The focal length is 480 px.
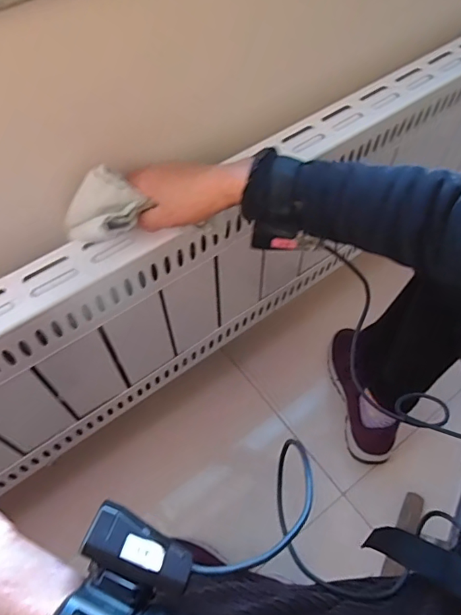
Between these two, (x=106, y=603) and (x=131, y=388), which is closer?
(x=106, y=603)

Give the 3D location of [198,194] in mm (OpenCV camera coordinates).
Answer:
(-30, -105, 447)

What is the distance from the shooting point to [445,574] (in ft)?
1.334

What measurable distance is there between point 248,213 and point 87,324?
21.1 centimetres

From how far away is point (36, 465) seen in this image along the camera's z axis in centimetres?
66.2

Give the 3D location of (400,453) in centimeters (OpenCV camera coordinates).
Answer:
(28.7, 24.6, 81.2)

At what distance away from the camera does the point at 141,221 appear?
0.475m

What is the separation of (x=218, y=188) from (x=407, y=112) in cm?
33.2

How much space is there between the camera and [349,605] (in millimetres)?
402

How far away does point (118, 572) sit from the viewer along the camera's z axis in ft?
0.945

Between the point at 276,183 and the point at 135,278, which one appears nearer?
the point at 276,183

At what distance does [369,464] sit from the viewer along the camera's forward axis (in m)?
0.815

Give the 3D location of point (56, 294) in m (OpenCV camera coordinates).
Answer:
(-0.169, -0.013, 0.466)

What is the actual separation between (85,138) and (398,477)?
2.319 ft

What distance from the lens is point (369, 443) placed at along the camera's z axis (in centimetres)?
80.1

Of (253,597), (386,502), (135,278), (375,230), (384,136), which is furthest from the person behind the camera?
(386,502)

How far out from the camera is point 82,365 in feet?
2.104

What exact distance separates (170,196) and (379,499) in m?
0.627

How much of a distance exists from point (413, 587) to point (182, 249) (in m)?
0.391

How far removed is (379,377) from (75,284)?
49.2 cm

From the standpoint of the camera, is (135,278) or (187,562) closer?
(187,562)

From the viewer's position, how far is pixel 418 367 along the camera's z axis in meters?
0.701

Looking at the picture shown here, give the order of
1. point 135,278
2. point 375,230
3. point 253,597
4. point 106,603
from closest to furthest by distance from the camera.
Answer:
point 106,603 < point 253,597 < point 375,230 < point 135,278
